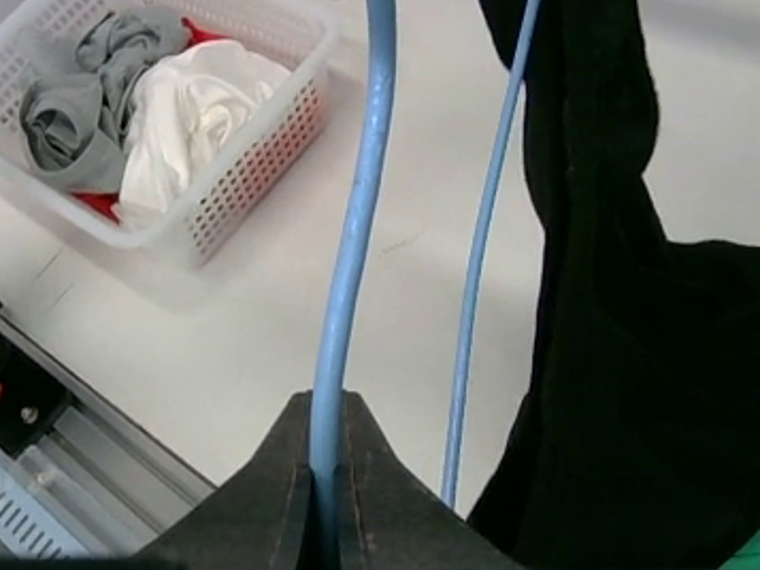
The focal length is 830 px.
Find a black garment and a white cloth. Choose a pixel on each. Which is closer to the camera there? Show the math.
Black garment: at (701, 371), depth ≈ 48.3 cm
White cloth: at (194, 101), depth ≈ 67.2 cm
Depths: 48.3 < 67.2
Answer: black garment
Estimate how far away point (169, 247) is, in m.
0.651
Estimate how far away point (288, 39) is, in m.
0.718
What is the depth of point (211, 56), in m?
0.697
